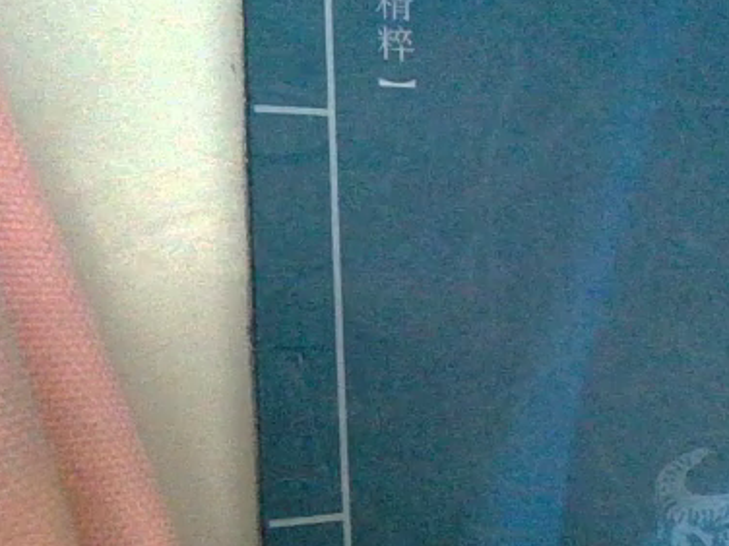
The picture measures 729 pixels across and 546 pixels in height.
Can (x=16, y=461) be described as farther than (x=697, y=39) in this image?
No

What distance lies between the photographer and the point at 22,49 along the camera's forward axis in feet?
0.311

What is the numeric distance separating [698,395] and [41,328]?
0.078m

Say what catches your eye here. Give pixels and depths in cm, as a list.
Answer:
- blue book (615, 260): 9.6 cm

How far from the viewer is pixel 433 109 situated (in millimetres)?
97

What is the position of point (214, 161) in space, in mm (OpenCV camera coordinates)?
(-18, -13, 98)

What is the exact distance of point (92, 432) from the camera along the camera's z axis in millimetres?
83

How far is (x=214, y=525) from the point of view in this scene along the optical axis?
9.1cm

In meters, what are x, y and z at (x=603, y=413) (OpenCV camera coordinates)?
(0.031, 0.018, 0.094)

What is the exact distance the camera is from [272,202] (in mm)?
94

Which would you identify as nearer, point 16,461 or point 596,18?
point 16,461

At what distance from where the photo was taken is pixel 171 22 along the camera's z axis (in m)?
0.099

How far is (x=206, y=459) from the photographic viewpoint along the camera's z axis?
0.093 metres

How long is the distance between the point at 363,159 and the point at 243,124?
1.6cm

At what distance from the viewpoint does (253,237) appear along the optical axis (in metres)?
0.094

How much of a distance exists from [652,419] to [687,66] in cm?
4.8
